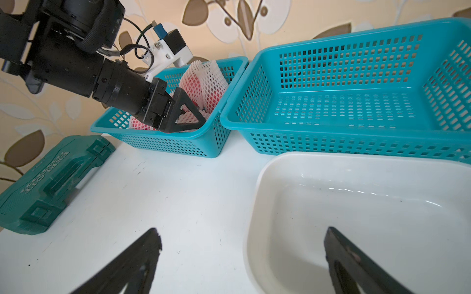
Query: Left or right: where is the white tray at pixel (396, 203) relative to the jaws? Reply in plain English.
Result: I'd say right.
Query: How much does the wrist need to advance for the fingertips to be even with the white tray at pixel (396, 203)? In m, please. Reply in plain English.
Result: Roughly 0.098 m.
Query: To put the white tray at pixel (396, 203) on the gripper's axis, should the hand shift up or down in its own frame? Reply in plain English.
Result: Move the gripper down.
